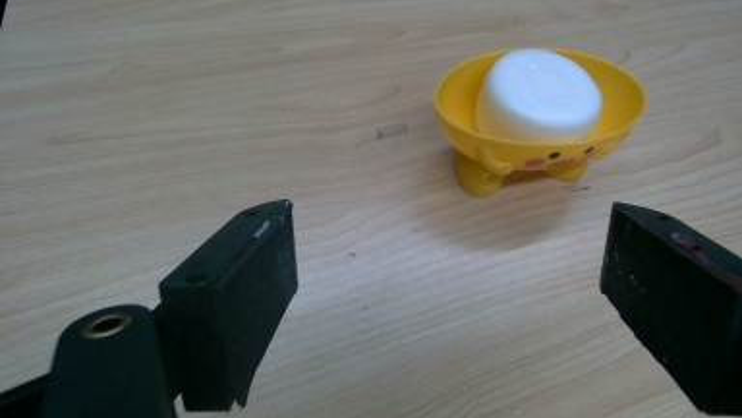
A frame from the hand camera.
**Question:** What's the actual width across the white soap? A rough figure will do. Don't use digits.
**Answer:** Six centimetres

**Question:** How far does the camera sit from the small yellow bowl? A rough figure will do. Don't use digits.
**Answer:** Twenty-four centimetres

